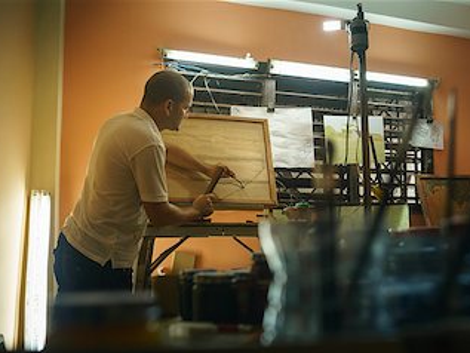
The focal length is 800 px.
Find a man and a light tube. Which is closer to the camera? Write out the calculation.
Man: at (126, 190), depth ≈ 388.0 cm
Light tube: at (37, 270), depth ≈ 491.6 cm
Compare the depths: 388.0 < 491.6
Closer: man
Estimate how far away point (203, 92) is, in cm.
584.4
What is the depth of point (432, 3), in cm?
660.1
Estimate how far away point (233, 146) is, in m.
4.996
